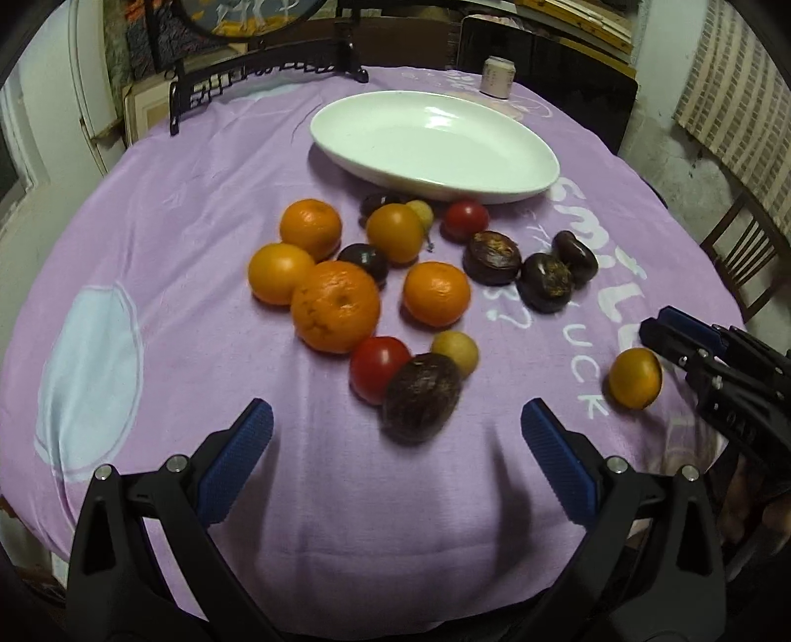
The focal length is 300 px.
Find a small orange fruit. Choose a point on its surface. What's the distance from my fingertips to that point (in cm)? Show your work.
Where the fingertips would meet: at (394, 393), depth ~ 13.1 cm
Small orange fruit: at (336, 306), depth ~ 13.4 cm
Forward = object depth - fingertip depth = 13.4 - 13.1 = 0.3 cm
Right of the fingertips ~ -2.6 cm
Down from the fingertips ~ -3.8 cm
Total distance = sqrt(forward**2 + right**2 + down**2) = sqrt(0.3**2 + (-2.6)**2 + (-3.8)**2) = 4.6 cm
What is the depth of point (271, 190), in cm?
23.1
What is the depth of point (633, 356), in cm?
13.7
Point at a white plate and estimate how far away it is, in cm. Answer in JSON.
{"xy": [429, 145], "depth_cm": 28.7}
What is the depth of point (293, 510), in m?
0.11
